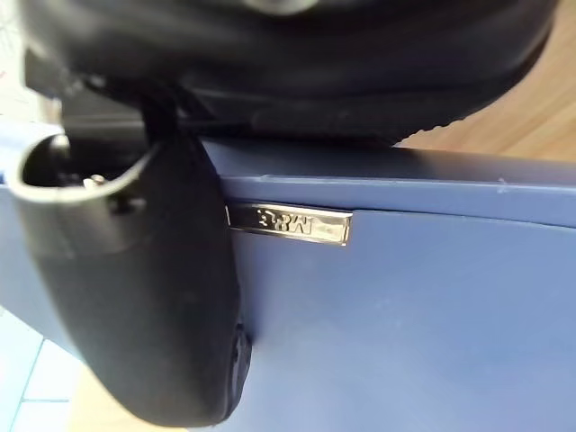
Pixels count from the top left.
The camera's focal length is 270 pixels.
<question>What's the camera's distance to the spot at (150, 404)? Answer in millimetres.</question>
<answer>Looks like 66 mm.</answer>
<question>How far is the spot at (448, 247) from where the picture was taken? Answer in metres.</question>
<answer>The depth is 0.063 m.</answer>
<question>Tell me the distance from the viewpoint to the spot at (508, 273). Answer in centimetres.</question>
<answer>Somewhere near 6.4 cm.</answer>
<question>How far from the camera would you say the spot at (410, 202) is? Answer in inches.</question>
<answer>2.4 in, roughly.</answer>
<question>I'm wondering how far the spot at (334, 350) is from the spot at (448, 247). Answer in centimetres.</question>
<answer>Around 4.9 cm, point to point.</answer>
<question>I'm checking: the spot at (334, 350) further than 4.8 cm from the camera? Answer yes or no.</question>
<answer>yes</answer>
